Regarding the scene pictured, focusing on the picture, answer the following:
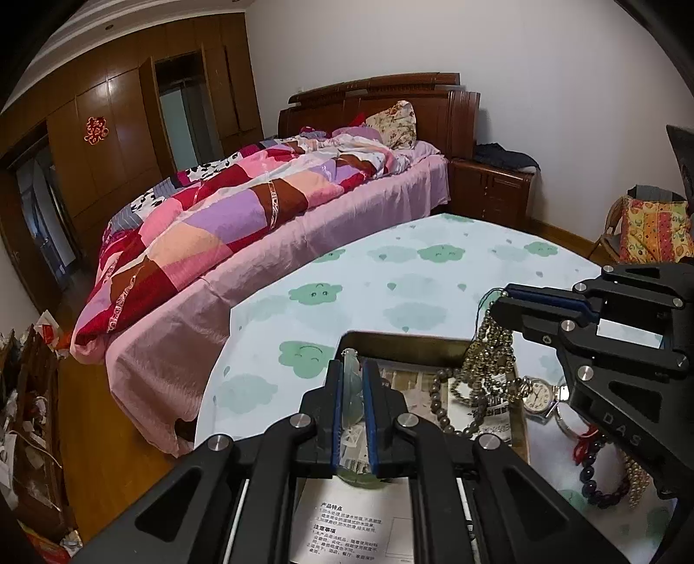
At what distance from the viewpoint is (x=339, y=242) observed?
97.8 centimetres

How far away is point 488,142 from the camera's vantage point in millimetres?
1450

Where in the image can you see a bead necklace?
[487,360]

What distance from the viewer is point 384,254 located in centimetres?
38.5

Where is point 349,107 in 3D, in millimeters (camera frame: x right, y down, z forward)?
(-5, -1552, 1766)

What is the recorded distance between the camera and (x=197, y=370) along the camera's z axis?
2.263 ft

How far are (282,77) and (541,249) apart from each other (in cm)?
322.4

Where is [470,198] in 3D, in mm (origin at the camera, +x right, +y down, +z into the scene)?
(746, -620, 1454)

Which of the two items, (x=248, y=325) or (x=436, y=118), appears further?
(x=436, y=118)

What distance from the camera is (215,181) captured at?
947 millimetres

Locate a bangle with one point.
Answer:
(354, 434)

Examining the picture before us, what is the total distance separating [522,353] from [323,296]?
240mm

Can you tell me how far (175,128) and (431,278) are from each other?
13.293ft

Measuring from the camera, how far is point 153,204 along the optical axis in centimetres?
112.1

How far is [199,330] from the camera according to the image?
0.665 meters

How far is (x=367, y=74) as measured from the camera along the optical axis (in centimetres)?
166.5

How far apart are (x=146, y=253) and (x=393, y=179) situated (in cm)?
110.6

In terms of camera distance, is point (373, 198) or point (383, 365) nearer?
point (383, 365)

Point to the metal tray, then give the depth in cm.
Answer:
(403, 342), 22.4 cm
